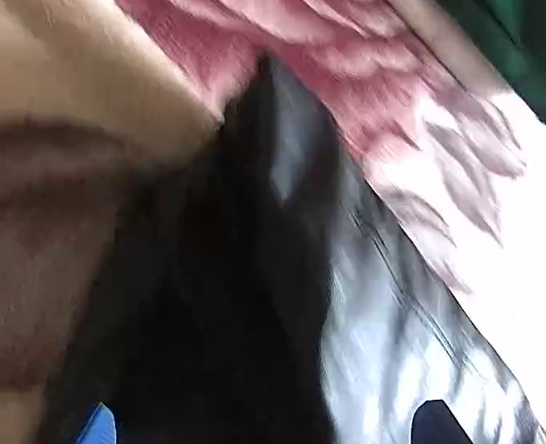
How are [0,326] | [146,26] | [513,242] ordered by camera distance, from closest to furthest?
1. [0,326]
2. [146,26]
3. [513,242]

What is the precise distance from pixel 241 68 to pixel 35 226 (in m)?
0.172

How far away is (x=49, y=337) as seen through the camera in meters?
0.217

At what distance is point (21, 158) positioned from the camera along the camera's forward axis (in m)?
0.220

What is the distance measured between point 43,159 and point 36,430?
134 millimetres

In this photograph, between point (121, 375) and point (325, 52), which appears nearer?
point (121, 375)

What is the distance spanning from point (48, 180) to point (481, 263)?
1.485 ft

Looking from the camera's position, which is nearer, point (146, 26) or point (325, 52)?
point (146, 26)

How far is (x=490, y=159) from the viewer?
1.866ft

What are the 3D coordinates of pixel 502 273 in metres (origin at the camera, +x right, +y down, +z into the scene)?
(0.280, 0.058, 0.555)

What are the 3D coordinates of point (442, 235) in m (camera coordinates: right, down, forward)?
(0.165, 0.011, 0.464)

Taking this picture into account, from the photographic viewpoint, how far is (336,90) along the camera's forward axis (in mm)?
385

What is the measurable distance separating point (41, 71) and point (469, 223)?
0.438 meters

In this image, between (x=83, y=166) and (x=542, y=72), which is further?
(x=542, y=72)

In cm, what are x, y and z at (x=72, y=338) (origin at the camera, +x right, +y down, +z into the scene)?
(-9.8, 5.6, 22.3)

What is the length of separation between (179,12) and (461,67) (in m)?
0.354

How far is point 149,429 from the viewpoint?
217 mm

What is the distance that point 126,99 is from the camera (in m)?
0.260

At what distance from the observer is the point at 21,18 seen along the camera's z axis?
22.3cm

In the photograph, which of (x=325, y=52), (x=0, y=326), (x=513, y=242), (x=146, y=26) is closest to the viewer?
(x=0, y=326)

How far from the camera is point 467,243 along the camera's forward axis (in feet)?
1.636

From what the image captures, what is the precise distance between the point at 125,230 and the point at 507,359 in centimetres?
50.0

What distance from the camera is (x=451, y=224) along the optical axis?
1.573ft
